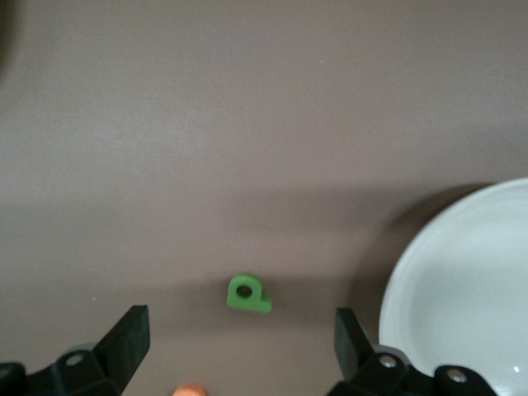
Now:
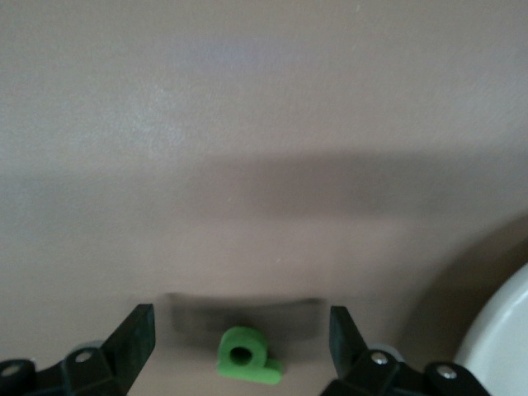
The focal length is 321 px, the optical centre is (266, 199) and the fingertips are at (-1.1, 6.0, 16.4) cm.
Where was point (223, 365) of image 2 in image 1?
[232, 297]
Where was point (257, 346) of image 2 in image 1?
[256, 285]
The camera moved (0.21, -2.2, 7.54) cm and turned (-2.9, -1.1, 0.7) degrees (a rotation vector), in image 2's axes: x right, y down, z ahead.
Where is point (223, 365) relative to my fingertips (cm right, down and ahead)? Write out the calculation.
Same point in image 1: (232, 297)
Lens distortion: small
Without the rotation = (232, 297) rotated by (2.9, 1.1, -0.7) degrees = (240, 280)
Shift in y = 280 - 365 = -85 px
Pixels from centre = 280 - 199 = 81 px
Depth = (focal length * move down - pixels from centre * move ahead) / shift = (321 * (-2.2) - 81 * 7.54) / (-85) = (-706.2 - 610.74) / (-85) = -1316.94 / (-85) = 15.5 cm
Right of the camera = (x - centre x) * depth / focal length = (223 - 266) * 15.5 / 321 = -2.1 cm
Down from the camera = (y - centre y) * depth / focal length = (365 - 199) * 15.5 / 321 = 8.0 cm
Offset = (right, down, depth) - fingertips = (-2.1, 8.0, 15.5) - (-1.1, 6.0, 16.4) = (-1.0, 2.0, -0.9) cm
Would closing now pinch that exact spot? no
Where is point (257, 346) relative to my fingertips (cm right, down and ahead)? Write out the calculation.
Same point in image 1: (256, 285)
Lens distortion: small
Without the rotation = (256, 285) rotated by (2.9, 1.1, -0.7) degrees = (263, 268)
Shift in y = 268 - 346 = -78 px
Pixels from centre = 268 - 199 = 69 px
Depth = (focal length * move down - pixels from centre * move ahead) / shift = (321 * (-2.2) - 69 * 7.54) / (-78) = (-706.2 - 520.26) / (-78) = -1226.46 / (-78) = 15.7 cm
Right of the camera = (x - centre x) * depth / focal length = (257 - 266) * 15.7 / 321 = -0.4 cm
Down from the camera = (y - centre y) * depth / focal length = (346 - 199) * 15.7 / 321 = 7.2 cm
Offset = (right, down, depth) - fingertips = (-0.4, 7.2, 15.7) - (-1.1, 6.0, 16.4) = (0.7, 1.2, -0.7) cm
Would closing now pinch that exact spot? maybe
